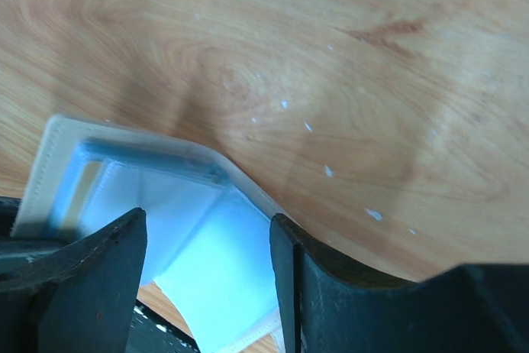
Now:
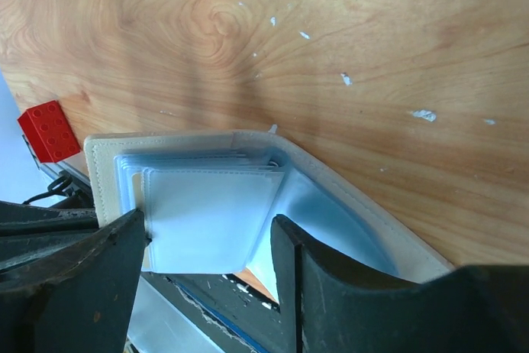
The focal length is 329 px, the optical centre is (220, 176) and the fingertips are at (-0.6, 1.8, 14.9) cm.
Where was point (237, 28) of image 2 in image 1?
[245, 92]
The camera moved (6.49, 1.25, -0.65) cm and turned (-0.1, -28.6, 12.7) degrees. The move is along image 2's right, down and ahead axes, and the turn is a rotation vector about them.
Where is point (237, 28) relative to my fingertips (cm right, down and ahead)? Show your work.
In image 1: (245, 92)
Lens distortion: small
Without the rotation = (245, 92) rotated by (0.1, 28.6, -12.7) degrees = (407, 53)
Shift in x = 407 - 237 = 170 px
Pixels from centre = 407 - 220 = 187 px
Depth = (focal length * move right - pixels from centre * move ahead) / shift = (329 * 6.49 - 187 * (-0.65)) / 170 = (2135.21 - (-121.55)) / 170 = 2256.76 / 170 = 13.3 cm
Right of the camera = (x - centre x) * depth / focal length = (237 - 220) * 13.3 / 329 = 0.7 cm
Down from the camera = (y - centre y) * depth / focal length = (28 - 176) * 13.3 / 329 = -6.0 cm
From the fingertips = (right, down, depth) - fingertips = (0.7, -6.0, 13.3) - (-0.6, 1.8, 14.9) = (1.3, -7.8, -1.6) cm
Between the fingers? no
